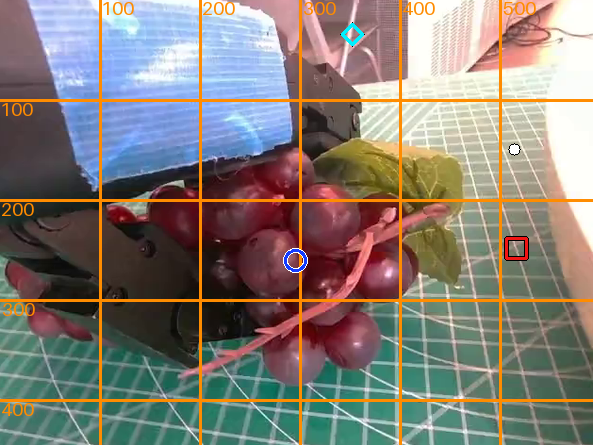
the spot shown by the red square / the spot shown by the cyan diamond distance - 134.5 centimeters
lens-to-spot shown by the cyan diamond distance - 130.8 centimeters
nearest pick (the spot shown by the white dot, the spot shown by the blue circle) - the spot shown by the blue circle
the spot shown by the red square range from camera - 15.1 centimeters
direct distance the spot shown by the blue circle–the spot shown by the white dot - 16.4 centimeters
